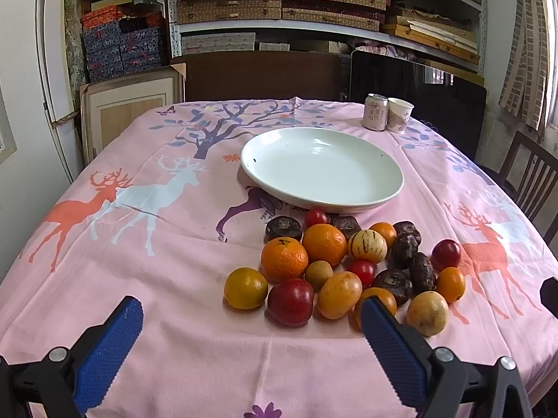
Relative to the dark red plum at <290, 301>, how far left/right, up/down and forward/back is the striped cream-coloured fruit at <367, 245>, using the camera's directions?
A. left by 8.1cm, down by 4.2cm, forward by 3.4cm
B. right by 8.1cm, up by 4.2cm, forward by 3.4cm
C. right by 8.1cm, down by 4.2cm, forward by 3.4cm
D. left by 8.1cm, up by 4.2cm, forward by 3.4cm
B

What camera-frame translation would place the white plate at <322, 170> exactly where the dark red plum at <290, 301> is (left/right, up/down, forward/back)?
A. left by 8.5cm, up by 15.2cm, back by 21.4cm
B. left by 8.5cm, down by 15.2cm, back by 21.4cm
C. right by 8.5cm, up by 15.2cm, back by 21.4cm
D. right by 8.5cm, down by 15.2cm, back by 21.4cm
B

Is the dark red plum less broad than 1.6cm?
A. Yes
B. No
B

